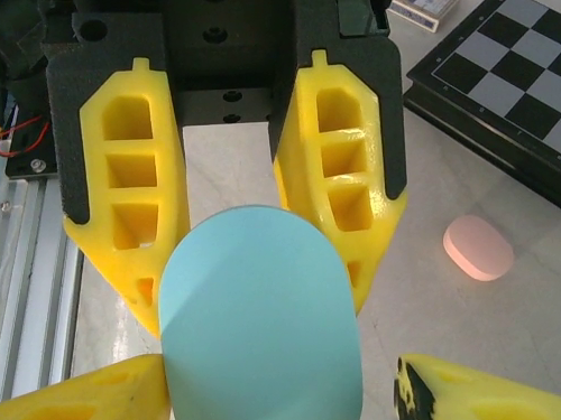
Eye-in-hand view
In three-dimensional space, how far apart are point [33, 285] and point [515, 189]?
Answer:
45.7 cm
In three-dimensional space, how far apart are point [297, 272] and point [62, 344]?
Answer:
35.0 cm
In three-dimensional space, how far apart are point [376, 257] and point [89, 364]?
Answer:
33.3 cm
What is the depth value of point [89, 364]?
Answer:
36.0 cm
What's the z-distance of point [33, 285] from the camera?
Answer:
39.1 cm
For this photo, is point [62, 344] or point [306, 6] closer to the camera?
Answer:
point [306, 6]
